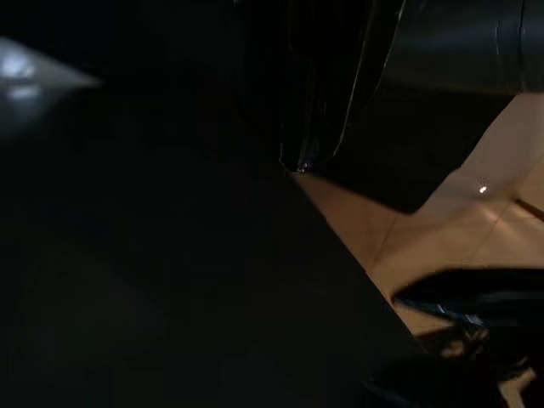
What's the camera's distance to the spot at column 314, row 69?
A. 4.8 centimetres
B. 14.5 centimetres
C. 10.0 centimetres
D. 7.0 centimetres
D. 7.0 centimetres
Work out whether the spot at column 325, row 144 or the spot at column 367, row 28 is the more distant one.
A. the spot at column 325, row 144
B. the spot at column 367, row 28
A. the spot at column 325, row 144
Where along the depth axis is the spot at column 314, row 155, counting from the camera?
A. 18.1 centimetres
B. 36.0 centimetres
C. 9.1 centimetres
C. 9.1 centimetres
